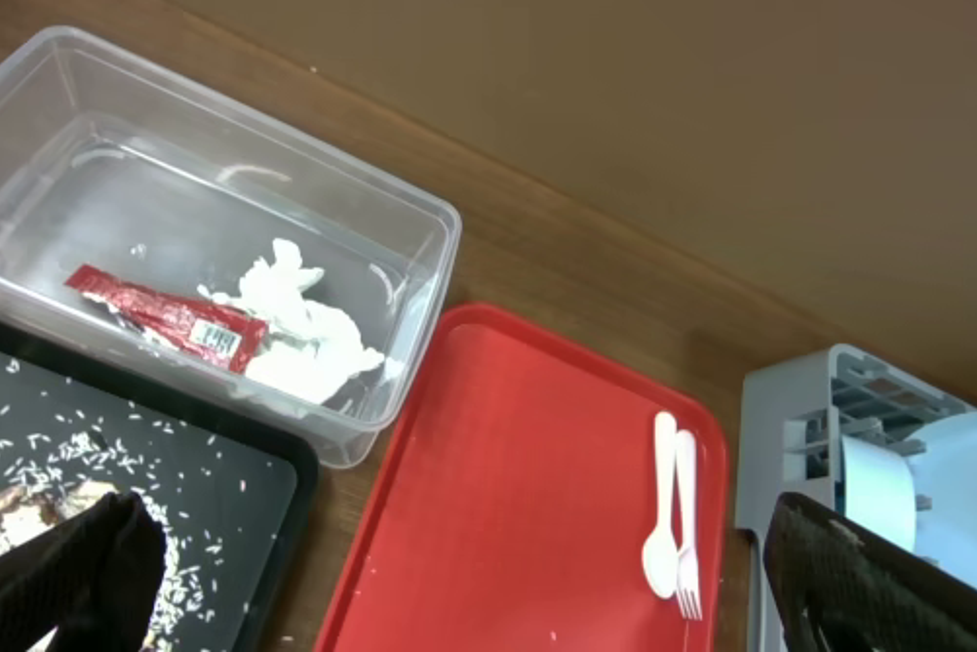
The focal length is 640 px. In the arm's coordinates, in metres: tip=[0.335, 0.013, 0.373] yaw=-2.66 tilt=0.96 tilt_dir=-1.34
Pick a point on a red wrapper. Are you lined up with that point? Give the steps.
Red wrapper: pixel (205, 328)
Going straight down, the gripper lands at: (268, 593)
Gap right in the image ≈ -0.069 m
Gap up in the image ≈ 0.167 m
Image right, in the arm's axes = (cos(yaw), sin(yaw)) = (cos(-2.66), sin(-2.66)) = (-0.886, -0.463)
Image up, in the arm's axes = (-sin(yaw), cos(yaw)) = (0.463, -0.886)
Move = gap right × image right + gap up × image up = -0.069 × (-0.886, -0.463) + 0.167 × (0.463, -0.886) = (0.138, -0.116) m
Target = tip + move = (0.335, 0.013) + (0.138, -0.116) = (0.473, -0.103) m
Distance to move = √(0.138² + (-0.116)²) = 0.180 m
Lined up (within 0.02 m)? 0.180 ≥ 0.02, so no
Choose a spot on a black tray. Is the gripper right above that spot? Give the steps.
Black tray: pixel (240, 492)
Going straight down, the gripper lands at: (268, 593)
Gap right in the image ≈ -0.027 m
Gap up in the image ≈ 0.064 m
Image right, in the arm's axes = (cos(yaw), sin(yaw)) = (cos(-2.66), sin(-2.66)) = (-0.886, -0.463)
Image up, in the arm's axes = (-sin(yaw), cos(yaw)) = (0.463, -0.886)
Move = gap right × image right + gap up × image up = -0.027 × (-0.886, -0.463) + 0.064 × (0.463, -0.886) = (0.054, -0.044) m
Target = tip + move = (0.335, 0.013) + (0.054, -0.044) = (0.389, -0.031) m
Distance to move = √(0.054² + (-0.044)²) = 0.070 m
Lined up (within 0.02 m)? 0.070 ≥ 0.02, so no
